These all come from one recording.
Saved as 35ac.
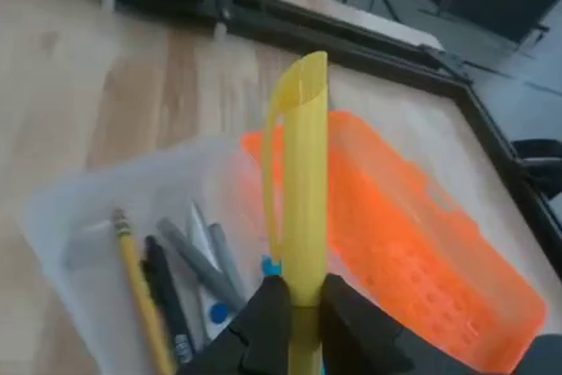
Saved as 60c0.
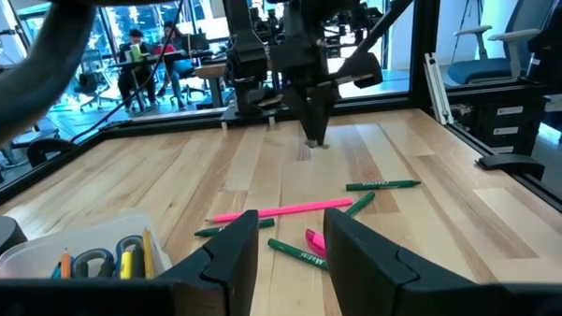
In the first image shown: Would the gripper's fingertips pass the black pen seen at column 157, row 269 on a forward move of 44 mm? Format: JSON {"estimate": false}
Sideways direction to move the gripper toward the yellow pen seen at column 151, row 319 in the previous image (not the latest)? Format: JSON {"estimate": "left"}
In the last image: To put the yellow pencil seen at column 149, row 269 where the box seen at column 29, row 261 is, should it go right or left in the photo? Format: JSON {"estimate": "left"}
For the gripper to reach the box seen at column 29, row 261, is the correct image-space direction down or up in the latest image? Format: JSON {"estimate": "down"}
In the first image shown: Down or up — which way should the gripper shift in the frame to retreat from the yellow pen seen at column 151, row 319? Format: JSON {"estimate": "up"}
